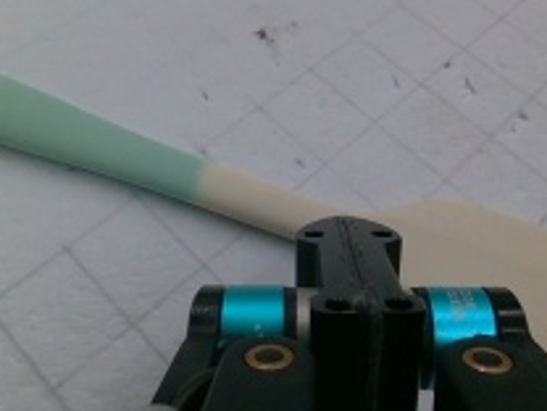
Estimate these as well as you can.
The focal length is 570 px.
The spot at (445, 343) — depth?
72 mm
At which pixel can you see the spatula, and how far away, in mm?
(124, 162), 134 mm
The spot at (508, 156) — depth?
146 mm
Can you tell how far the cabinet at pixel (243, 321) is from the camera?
I can't see the cabinet here.
